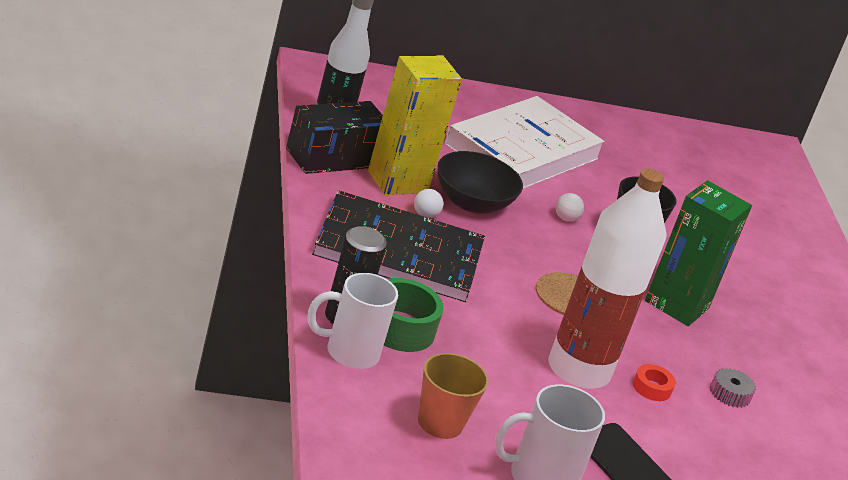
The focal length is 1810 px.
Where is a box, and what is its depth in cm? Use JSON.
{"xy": [414, 124], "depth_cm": 258.0}
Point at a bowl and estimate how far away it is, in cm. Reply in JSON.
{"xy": [478, 181], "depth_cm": 271.6}
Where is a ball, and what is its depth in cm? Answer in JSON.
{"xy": [428, 203], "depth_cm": 259.0}
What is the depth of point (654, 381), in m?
2.425
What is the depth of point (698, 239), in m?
2.493
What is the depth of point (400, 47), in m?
2.951
